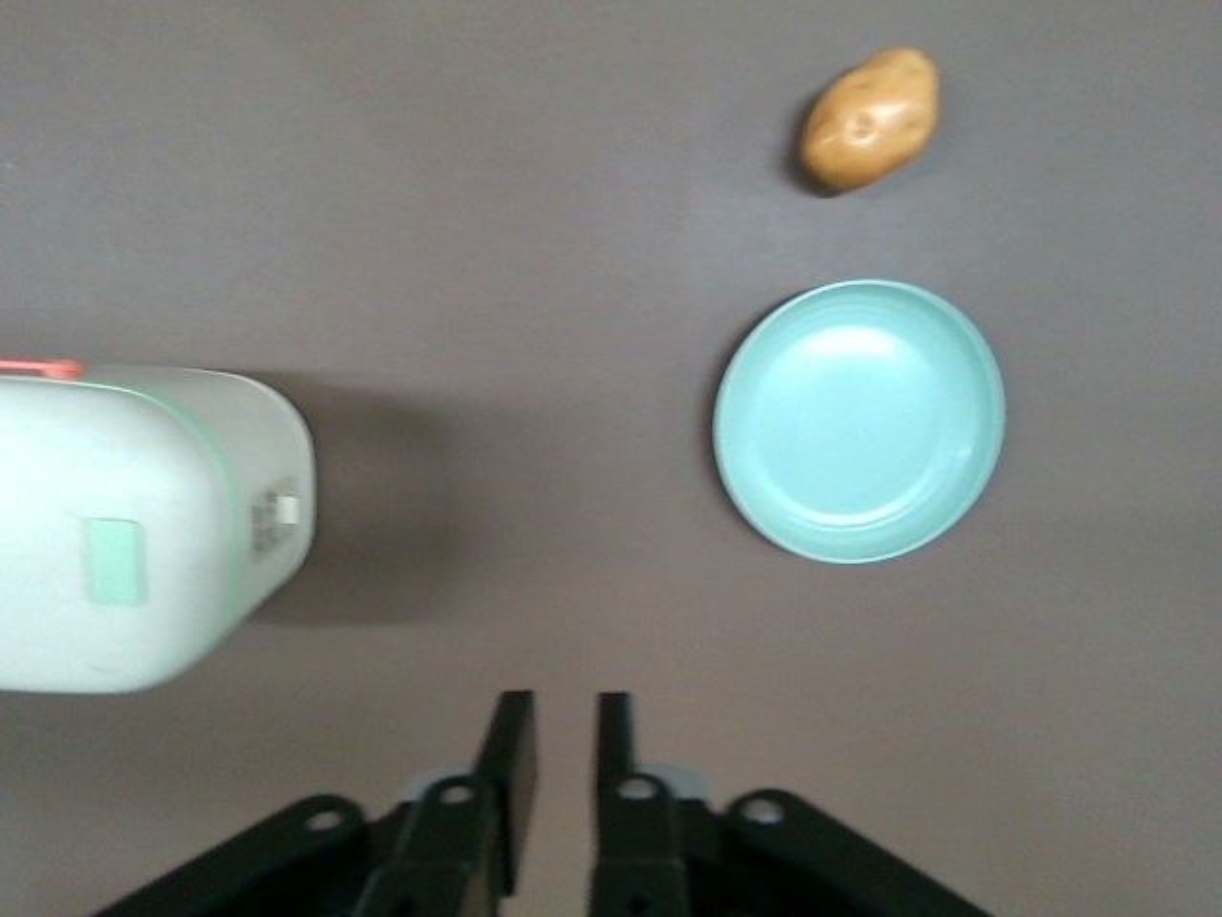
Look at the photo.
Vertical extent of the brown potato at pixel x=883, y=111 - 0.05 metres.
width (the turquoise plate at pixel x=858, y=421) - 0.20 metres.
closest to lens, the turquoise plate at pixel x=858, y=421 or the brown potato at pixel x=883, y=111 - The brown potato.
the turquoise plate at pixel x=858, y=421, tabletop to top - 0.02 metres.
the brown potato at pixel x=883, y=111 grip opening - 0.07 metres.
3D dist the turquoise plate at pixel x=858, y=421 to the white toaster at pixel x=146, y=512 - 0.44 metres.
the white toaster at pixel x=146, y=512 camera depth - 0.35 metres.
